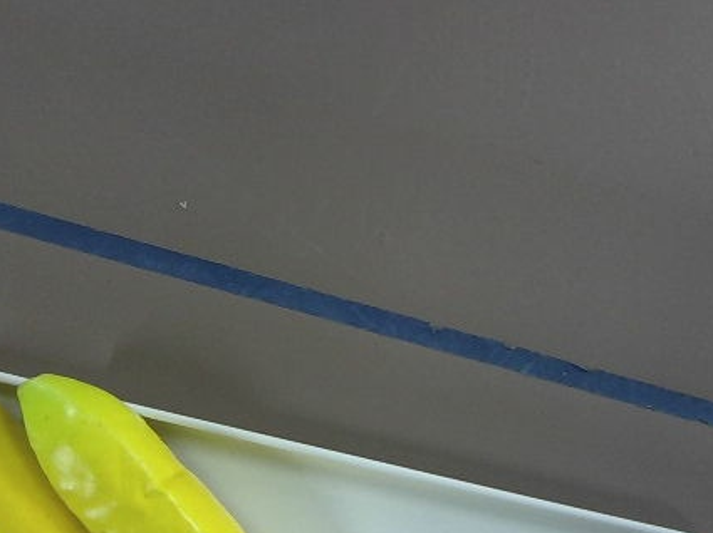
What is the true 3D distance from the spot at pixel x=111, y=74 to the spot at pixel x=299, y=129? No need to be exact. 0.08 m
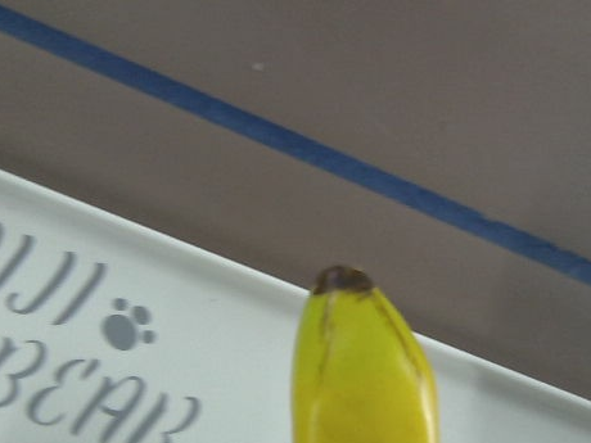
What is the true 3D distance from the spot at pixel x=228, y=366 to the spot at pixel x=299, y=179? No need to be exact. 0.08 m
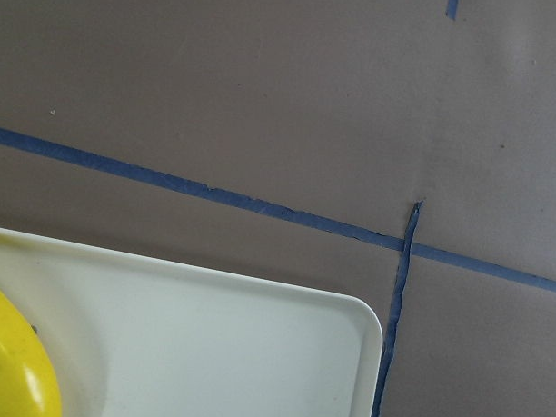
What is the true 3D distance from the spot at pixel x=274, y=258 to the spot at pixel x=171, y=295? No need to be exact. 0.08 m
